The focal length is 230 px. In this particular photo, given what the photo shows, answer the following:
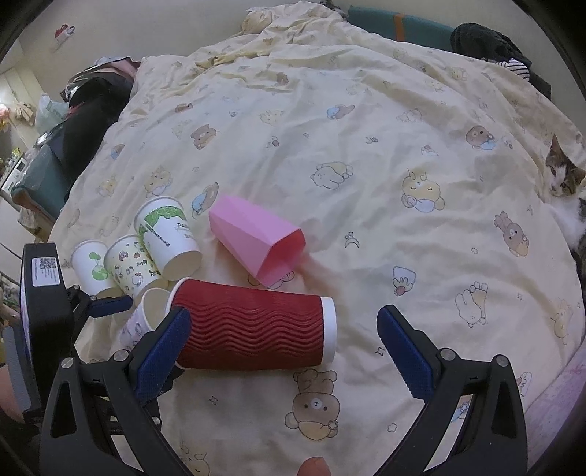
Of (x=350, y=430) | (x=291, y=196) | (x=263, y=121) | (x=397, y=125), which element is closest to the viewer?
(x=350, y=430)

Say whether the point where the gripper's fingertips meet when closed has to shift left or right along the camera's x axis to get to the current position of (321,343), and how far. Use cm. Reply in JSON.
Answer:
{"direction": "right", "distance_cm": 2.7}

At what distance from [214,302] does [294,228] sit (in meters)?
0.097

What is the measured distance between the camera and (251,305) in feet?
0.544

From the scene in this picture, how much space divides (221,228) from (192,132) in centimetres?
30.3

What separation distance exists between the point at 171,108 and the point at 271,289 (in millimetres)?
586

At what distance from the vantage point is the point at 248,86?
49.8 cm

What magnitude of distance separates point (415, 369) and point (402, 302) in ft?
0.469

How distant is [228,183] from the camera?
29.6 cm

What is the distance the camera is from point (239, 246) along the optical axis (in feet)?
0.688

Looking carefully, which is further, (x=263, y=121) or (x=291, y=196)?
(x=263, y=121)

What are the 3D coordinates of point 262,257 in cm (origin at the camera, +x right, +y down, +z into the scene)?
(-1.8, 1.2, 19.3)

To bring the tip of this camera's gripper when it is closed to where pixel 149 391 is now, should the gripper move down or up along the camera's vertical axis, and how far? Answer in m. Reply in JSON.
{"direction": "down", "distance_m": 0.018}

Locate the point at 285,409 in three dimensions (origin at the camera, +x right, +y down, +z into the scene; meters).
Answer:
(0.002, 0.156, 0.171)

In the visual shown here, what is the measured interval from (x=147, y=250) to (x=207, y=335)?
0.484 feet

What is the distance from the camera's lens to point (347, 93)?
37.4 cm

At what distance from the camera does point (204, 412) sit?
0.556ft

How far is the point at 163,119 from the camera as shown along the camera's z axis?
469 mm

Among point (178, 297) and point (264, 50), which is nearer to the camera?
point (178, 297)

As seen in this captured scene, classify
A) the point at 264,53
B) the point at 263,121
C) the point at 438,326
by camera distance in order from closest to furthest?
the point at 438,326
the point at 263,121
the point at 264,53

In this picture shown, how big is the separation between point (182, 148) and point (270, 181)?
22.6 centimetres

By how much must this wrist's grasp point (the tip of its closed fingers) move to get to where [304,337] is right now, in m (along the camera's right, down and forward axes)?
(0.015, 0.032, 0.025)

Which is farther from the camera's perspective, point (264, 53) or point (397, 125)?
point (264, 53)

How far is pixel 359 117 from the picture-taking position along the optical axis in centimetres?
32.5

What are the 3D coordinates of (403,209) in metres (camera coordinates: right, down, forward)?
(0.139, -0.039, 0.233)

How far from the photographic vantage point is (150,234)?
0.221 metres

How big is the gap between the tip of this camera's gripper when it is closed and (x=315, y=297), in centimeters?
5.7
